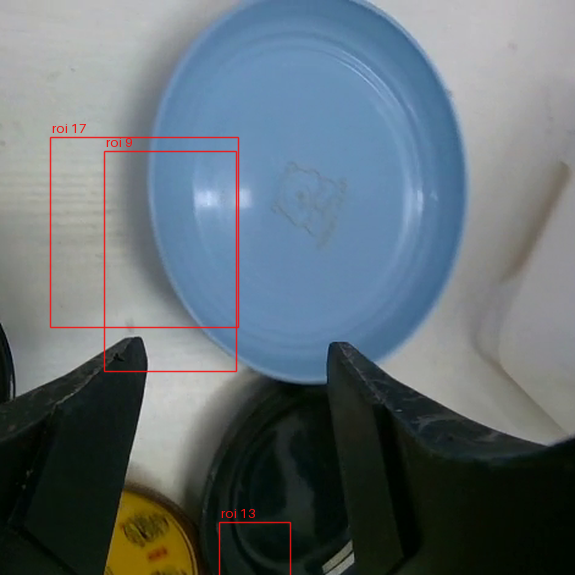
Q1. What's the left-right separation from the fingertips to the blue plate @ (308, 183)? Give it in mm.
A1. Roughly 36mm to the right.

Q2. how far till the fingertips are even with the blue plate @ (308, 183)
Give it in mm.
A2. About 140mm along the axis.

